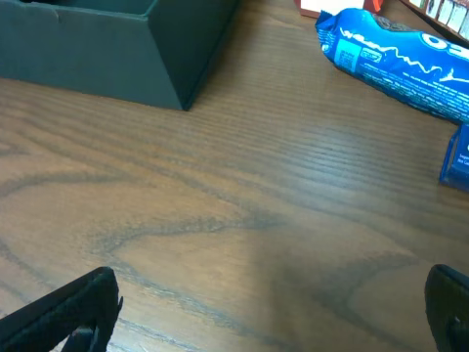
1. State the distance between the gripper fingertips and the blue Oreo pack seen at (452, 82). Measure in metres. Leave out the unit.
0.182
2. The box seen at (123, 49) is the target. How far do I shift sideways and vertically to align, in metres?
left: 0.094, up: 0.060
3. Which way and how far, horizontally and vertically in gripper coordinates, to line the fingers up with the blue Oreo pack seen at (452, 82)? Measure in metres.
right: 0.117, up: 0.042
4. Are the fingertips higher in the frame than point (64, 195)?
no
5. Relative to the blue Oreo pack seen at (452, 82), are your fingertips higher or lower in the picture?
lower
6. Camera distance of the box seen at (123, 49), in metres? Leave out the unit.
0.205
